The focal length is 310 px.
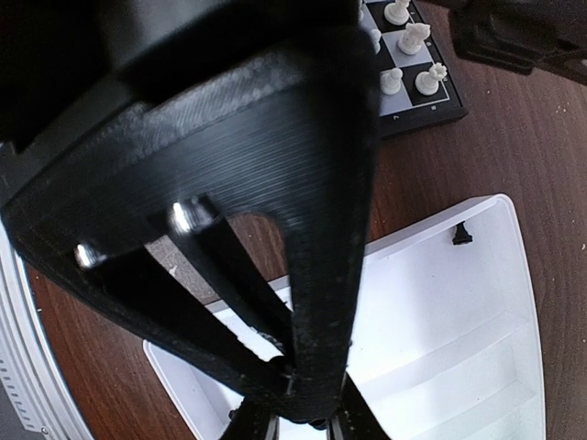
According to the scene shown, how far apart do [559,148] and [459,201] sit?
133 millimetres

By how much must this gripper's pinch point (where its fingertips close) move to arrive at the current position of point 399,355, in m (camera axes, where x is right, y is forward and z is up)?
(0.076, 0.124, -0.052)

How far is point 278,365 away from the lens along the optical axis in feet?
0.22

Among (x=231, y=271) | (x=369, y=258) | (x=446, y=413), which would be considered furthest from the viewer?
(x=446, y=413)

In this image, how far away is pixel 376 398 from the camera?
0.632 ft

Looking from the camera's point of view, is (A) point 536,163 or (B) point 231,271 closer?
(B) point 231,271

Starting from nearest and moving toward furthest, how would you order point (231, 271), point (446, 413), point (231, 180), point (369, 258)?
point (231, 180)
point (231, 271)
point (369, 258)
point (446, 413)

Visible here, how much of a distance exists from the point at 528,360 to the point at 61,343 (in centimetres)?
42.1

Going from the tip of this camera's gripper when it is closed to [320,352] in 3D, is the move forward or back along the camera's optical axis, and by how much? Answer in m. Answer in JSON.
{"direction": "back", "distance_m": 0.042}

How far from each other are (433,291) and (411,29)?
191 mm

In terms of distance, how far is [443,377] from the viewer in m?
0.21

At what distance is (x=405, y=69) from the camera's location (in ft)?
0.67

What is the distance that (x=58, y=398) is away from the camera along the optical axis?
0.22 metres

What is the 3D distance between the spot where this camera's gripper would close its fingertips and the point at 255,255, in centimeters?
13.6

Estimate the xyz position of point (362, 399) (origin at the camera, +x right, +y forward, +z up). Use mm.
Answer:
(17, 71, -48)

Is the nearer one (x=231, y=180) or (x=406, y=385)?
(x=231, y=180)

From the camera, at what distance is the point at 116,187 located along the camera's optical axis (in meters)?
0.03

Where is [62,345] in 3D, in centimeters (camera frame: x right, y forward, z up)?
(-22.7, 22.3, -12.3)

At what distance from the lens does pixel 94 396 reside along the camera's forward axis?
22.3cm

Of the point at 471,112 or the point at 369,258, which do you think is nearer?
the point at 369,258

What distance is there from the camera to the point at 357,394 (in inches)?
2.89

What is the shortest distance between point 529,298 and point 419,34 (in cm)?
20.3

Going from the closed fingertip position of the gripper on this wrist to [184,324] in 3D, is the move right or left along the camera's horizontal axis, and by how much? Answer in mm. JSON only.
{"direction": "left", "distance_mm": 24}

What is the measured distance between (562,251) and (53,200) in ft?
1.11

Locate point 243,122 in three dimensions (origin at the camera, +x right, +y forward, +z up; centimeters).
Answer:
(-0.5, 2.7, 0.9)

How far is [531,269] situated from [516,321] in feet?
0.18

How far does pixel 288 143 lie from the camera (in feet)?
0.10
